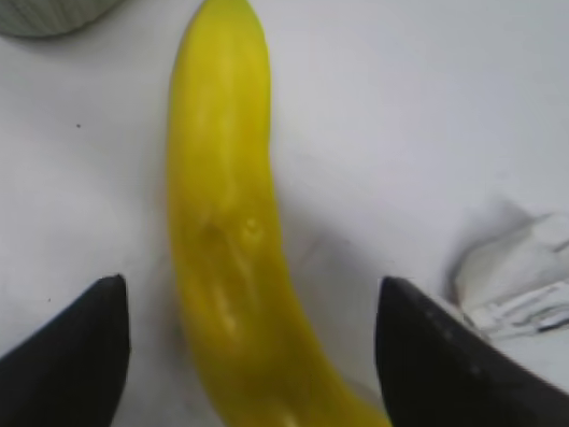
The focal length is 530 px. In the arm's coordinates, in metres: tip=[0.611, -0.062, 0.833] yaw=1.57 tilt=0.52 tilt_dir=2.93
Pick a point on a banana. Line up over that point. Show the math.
Banana: at (219, 214)
Spot straight below the gripper: (242, 317)
Offset right in the picture ≈ -0.006 m
Offset up in the picture ≈ 0.027 m
Picture right, in the arm's axes = (cos(yaw), sin(yaw)) = (cos(1.57), sin(1.57)) = (0.001, 1.000)
Picture up, in the arm's axes = (-sin(yaw), cos(yaw)) = (-1.000, 0.001)
Move = offset right * picture right + offset up * picture up = -0.006 * (0.001, 1.000) + 0.027 * (-1.000, 0.001) = (-0.027, -0.006) m
New position = tip + move = (0.611, -0.062) + (-0.027, -0.006) = (0.584, -0.068) m
Length of the move = sqrt((-0.027)^2 + (-0.006)^2) = 0.028 m
Lined up before the move (within 0.02 m)? 0.028 >= 0.02, so no
